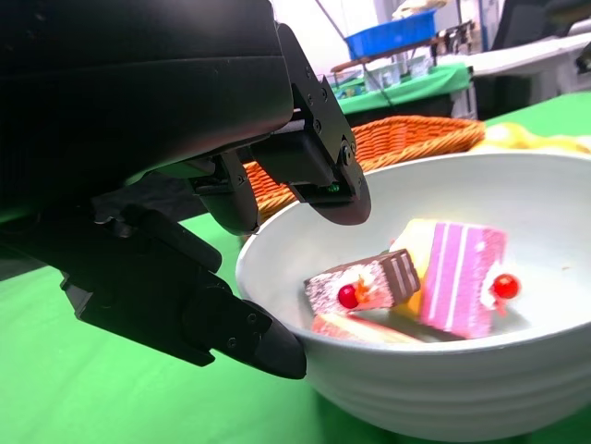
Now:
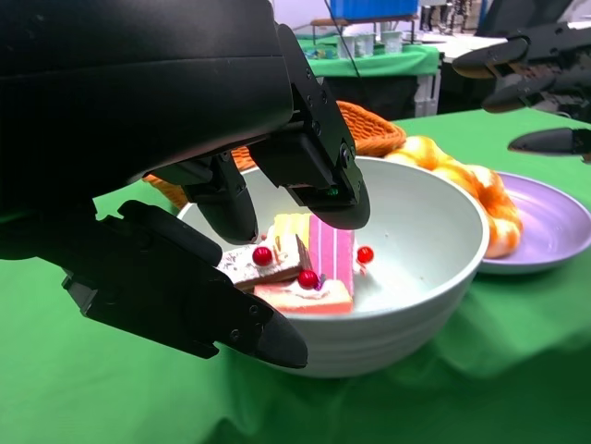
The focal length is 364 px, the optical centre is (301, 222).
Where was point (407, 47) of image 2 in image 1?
[433, 69]
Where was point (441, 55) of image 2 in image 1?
[470, 69]
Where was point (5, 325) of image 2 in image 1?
[94, 398]
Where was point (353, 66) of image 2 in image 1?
[384, 96]
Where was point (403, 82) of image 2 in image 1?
[437, 103]
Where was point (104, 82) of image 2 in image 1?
on the gripper
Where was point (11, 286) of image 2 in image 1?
[94, 356]
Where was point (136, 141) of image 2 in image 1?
on the gripper
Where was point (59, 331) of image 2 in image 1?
[153, 397]
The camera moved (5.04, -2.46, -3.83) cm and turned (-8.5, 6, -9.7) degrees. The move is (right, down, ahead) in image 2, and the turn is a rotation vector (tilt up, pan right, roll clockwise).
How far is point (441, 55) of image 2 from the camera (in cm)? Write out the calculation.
Same point in image 1: (470, 69)
Lens distortion: small
With the camera's turn undone = (470, 69) rotated by (8.5, -6, 9.7) degrees = (464, 39)
Shift in x = 464 − 441 = 23 px
Pixels from centre = 464 − 301 = 163 px
Depth = (focal length × move right − pixels from centre × move ahead) / shift = (364 × 5.04 − 163 × (-3.83)) / 23 = (1834.56 − (-624.29)) / 23 = 2458.85 / 23 = 106.9 cm
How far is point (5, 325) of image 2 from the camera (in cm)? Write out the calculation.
Same point in image 1: (94, 398)
Lens distortion: too large to triangulate
Depth ≈ 30.0 cm
